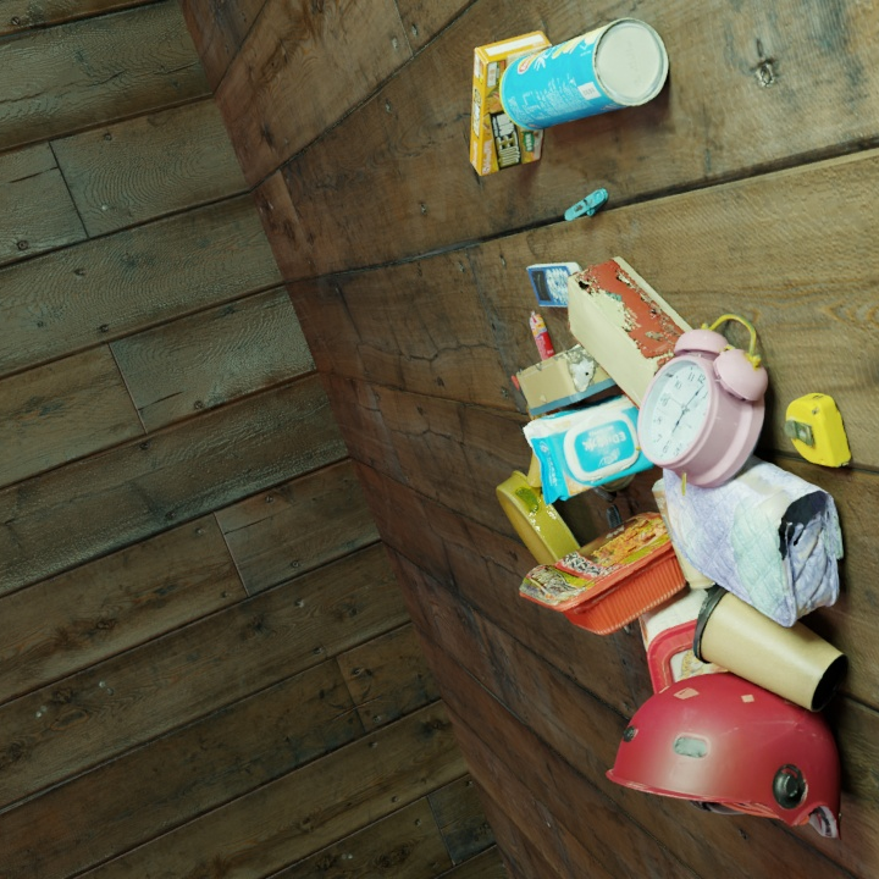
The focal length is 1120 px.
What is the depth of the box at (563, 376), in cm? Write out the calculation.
Edges: (522, 399), (598, 364)
Physical size across the view ≈ 9.4 cm
Apparent size = sqrt((598 - 522)^2 + (399 - 364)^2) = 84 px
Depth = focal length * physical size / apparent size = 1120 * 9.4 / 84 = 125.3 cm
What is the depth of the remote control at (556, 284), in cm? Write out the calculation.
Edges: (526, 269), (581, 269)
Physical size across the view ≈ 6.4 cm
Apparent size = 581 - 526 = 55 px
Depth = focal length * physical size / apparent size = 1120 * 6.4 / 55 = 130.3 cm
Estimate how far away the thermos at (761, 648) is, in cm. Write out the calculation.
Edges: (697, 616), (841, 682)
Physical size across the view ≈ 15.0 cm
Apparent size = sqrt((841 - 697)^2 + (682 - 616)^2) = 158 px
Depth = focal length * physical size / apparent size = 1120 * 15.0 / 158 = 106.3 cm
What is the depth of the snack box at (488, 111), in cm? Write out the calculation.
Edges: (514, 36), (508, 167)
Physical size across the view ≈ 13.5 cm
Apparent size = sqrt((514 - 508)^2 + (167 - 36)^2) = 131 px
Depth = focal length * physical size / apparent size = 1120 * 13.5 / 131 = 115.4 cm
